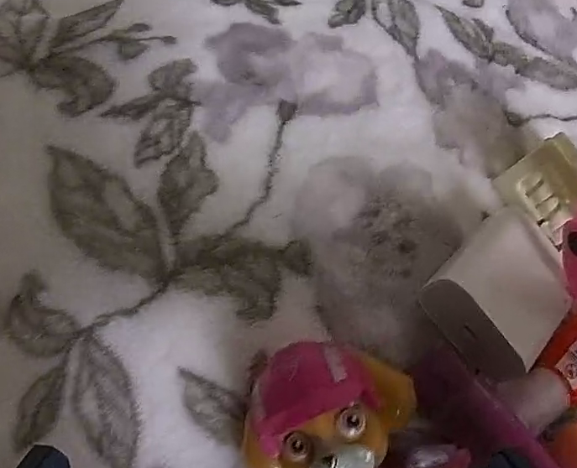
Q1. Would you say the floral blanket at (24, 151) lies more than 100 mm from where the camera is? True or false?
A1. true

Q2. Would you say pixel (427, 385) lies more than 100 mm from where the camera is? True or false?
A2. true

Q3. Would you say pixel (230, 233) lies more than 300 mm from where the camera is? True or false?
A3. false

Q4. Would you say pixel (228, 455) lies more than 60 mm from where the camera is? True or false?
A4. true

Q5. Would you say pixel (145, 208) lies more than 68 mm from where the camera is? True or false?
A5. true

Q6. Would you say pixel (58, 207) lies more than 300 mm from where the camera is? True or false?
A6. false

